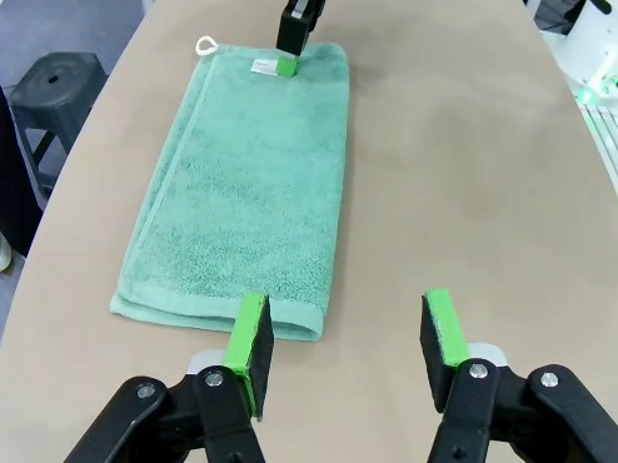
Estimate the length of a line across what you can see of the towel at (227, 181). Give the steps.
Real size ≈ 17.9 cm
Edges: (153, 173), (341, 195)
Apparent size = √((341 − 153)² + (195 − 173)²) = 189 px
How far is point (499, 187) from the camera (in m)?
0.443
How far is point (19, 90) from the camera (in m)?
1.093
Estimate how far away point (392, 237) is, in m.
0.393
